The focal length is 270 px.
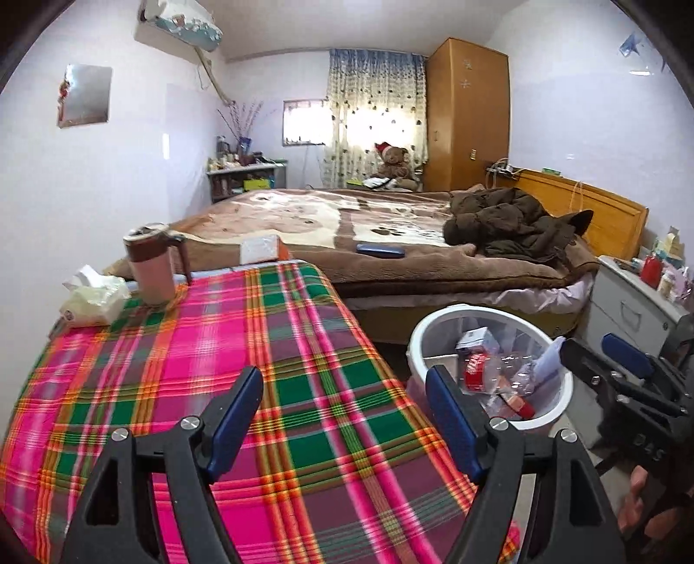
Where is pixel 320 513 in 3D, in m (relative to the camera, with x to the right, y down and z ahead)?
(-0.017, 0.157, 0.150)

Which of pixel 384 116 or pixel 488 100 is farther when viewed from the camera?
pixel 384 116

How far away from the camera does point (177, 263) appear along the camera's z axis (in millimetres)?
641

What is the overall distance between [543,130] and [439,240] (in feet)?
4.42

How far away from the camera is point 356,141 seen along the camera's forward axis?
231.6 centimetres

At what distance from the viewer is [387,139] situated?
2.30 m

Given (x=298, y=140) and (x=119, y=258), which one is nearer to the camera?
(x=119, y=258)

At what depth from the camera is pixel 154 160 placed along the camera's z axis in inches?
52.12

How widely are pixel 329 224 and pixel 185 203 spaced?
5.093 ft

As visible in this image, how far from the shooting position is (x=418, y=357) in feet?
0.99

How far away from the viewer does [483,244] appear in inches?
32.82

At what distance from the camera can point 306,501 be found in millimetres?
158

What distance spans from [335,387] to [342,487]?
0.11 metres

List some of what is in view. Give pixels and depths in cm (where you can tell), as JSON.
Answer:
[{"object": "bed", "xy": [391, 243]}, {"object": "red label", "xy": [477, 369], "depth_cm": 32.0}, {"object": "pink lidded mug", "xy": [150, 267], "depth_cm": 34.7}, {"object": "orange-white box", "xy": [263, 250], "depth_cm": 54.6}, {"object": "brown coat", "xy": [512, 226], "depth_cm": 77.7}, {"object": "plaid-covered table", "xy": [208, 369], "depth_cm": 27.5}]

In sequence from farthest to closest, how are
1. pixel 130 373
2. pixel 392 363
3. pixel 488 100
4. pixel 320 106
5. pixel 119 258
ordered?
pixel 320 106, pixel 488 100, pixel 119 258, pixel 392 363, pixel 130 373

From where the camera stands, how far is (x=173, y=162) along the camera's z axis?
1.54 meters

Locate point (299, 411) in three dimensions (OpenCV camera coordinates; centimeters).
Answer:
(-4.2, 10.7, 23.7)

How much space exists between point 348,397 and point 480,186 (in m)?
1.80
